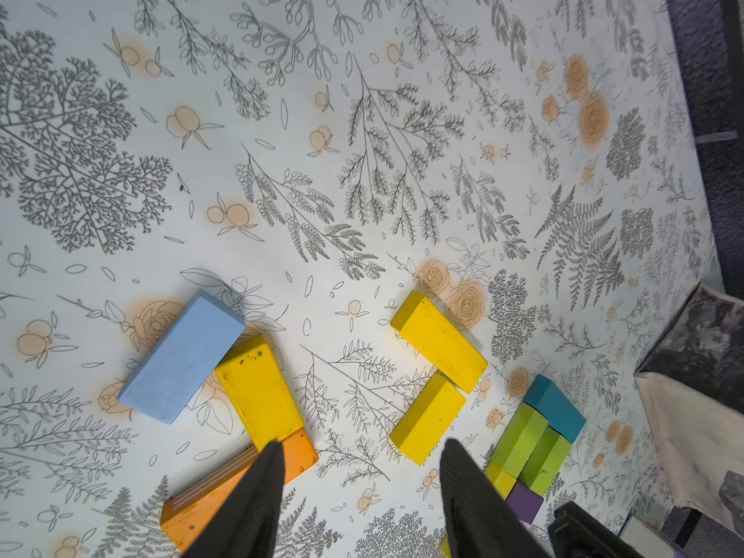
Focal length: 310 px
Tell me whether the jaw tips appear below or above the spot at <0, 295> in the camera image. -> below
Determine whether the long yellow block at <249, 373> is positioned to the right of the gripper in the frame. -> nope
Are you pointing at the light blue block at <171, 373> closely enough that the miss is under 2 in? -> nope
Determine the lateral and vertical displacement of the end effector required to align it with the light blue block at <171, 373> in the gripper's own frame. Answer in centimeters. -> left by 9.3, down by 2.3
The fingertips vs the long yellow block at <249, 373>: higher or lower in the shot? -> lower
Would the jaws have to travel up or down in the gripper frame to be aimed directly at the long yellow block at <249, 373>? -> down
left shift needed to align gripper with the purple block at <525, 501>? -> nope
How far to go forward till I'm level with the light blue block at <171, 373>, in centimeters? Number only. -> 5.8
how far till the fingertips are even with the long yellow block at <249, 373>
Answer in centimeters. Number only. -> 7.1
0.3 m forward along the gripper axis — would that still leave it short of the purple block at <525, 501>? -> nope
